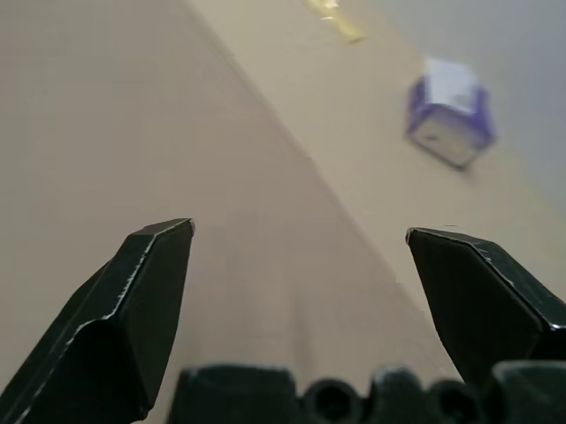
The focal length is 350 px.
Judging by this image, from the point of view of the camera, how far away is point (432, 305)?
0.090 metres

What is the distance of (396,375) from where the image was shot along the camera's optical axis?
0.196 ft

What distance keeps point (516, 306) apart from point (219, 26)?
1.389ft

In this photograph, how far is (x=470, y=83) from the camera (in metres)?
0.467

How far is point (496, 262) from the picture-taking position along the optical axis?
6.9 cm

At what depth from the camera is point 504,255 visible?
71 mm

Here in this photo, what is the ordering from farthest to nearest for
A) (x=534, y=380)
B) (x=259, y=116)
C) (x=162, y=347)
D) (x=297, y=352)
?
(x=259, y=116), (x=297, y=352), (x=162, y=347), (x=534, y=380)

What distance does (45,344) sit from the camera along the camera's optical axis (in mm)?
54

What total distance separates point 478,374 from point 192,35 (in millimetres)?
384

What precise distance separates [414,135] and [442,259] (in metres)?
0.403

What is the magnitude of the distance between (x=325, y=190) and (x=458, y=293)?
262mm

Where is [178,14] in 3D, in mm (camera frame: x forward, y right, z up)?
(373, -109, 209)

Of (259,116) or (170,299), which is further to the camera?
(259,116)

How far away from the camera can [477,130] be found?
1.402ft

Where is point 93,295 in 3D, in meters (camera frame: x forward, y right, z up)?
(0.060, -0.032, -0.015)

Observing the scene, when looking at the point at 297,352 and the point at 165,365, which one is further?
the point at 297,352

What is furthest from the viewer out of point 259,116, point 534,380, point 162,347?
point 259,116

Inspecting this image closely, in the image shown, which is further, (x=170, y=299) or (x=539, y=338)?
(x=170, y=299)

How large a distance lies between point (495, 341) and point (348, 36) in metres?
0.575

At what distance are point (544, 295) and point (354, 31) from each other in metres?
0.604

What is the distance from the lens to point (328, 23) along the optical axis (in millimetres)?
550

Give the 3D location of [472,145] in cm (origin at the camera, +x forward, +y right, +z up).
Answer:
(43.9, 24.0, 8.2)

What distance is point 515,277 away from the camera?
0.065m
